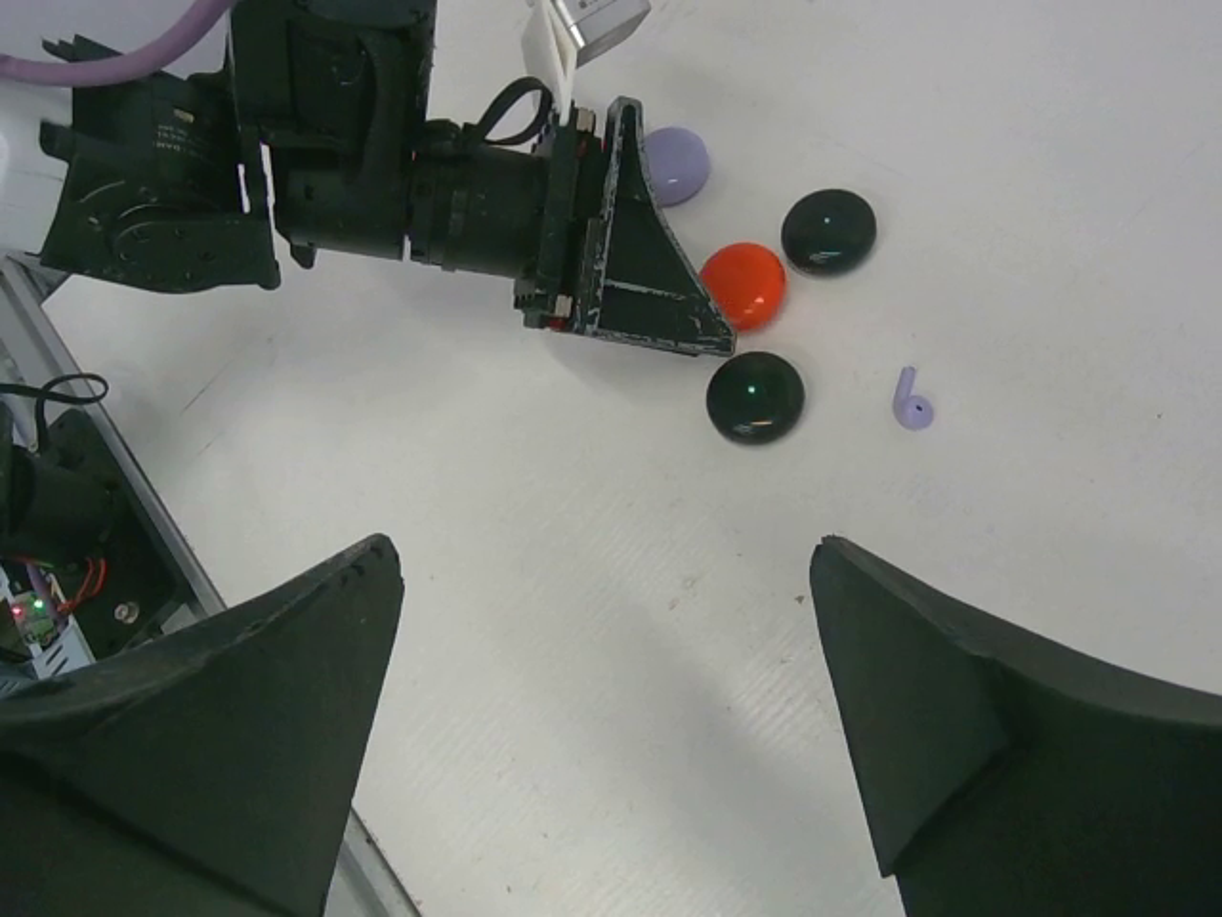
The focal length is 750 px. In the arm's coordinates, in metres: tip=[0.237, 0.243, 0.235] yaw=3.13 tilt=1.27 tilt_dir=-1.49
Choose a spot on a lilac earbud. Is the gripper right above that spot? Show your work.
Lilac earbud: pixel (913, 411)
Where the gripper would land: (749, 668)
Gap right in the picture ≈ 0.088 m
Gap up in the picture ≈ 0.114 m
Picture right, in the arm's axes = (cos(yaw), sin(yaw)) = (cos(3.13), sin(3.13)) = (-1.000, 0.012)
Picture up, in the arm's axes = (-sin(yaw), cos(yaw)) = (-0.012, -1.000)
Move = gap right × picture right + gap up × picture up = 0.088 × (-1.000, 0.012) + 0.114 × (-0.012, -1.000) = (-0.089, -0.113) m
Goal = tip + move = (0.237, 0.243) + (-0.089, -0.113) = (0.148, 0.130) m
Distance to move = √((-0.089)² + (-0.113)²) = 0.144 m
Lined up (within 0.02 m)? 0.144 ≥ 0.02, so no
